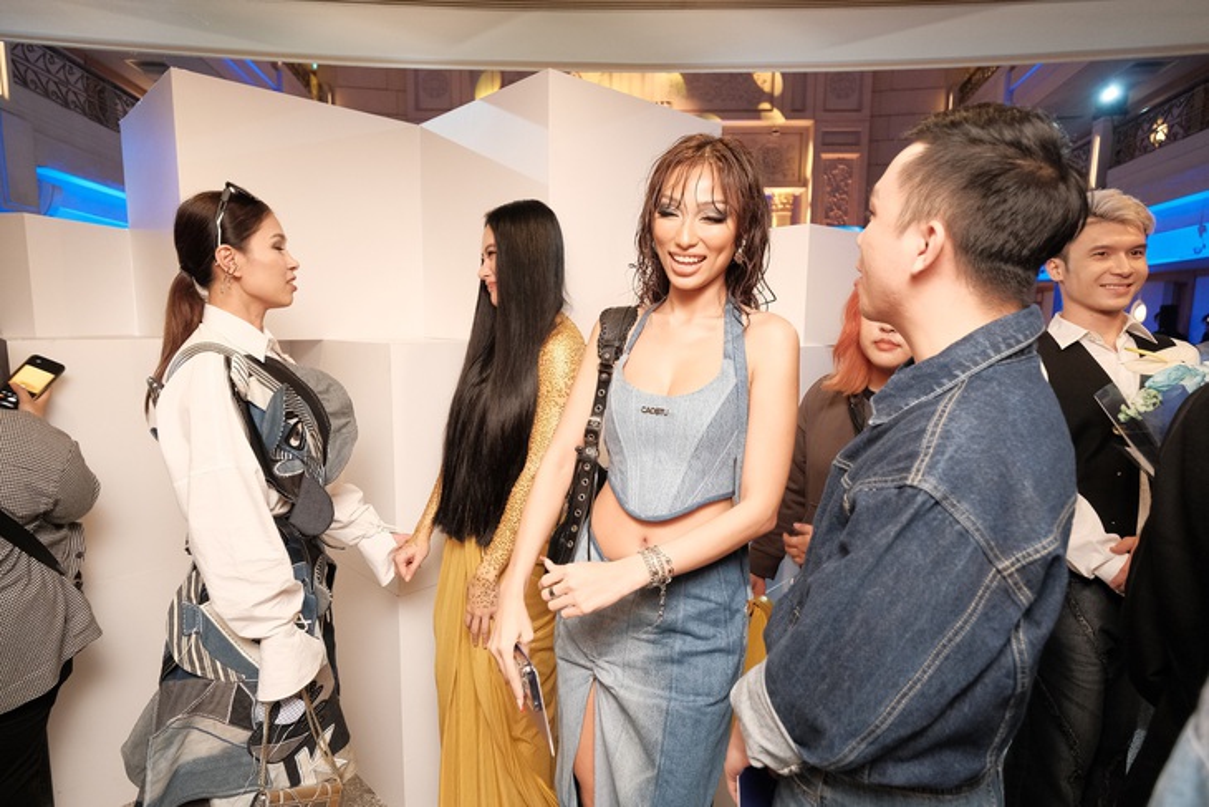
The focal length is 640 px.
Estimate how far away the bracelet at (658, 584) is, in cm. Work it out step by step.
Edges: (643, 548), (663, 615)
True size ≈ 10.4 cm
Apparent size = √((663 − 643)² + (615 − 548)²) = 70 px
Depth = focal length × true size ÷ apparent size = 640 × 10.4 ÷ 70 = 95.1 cm
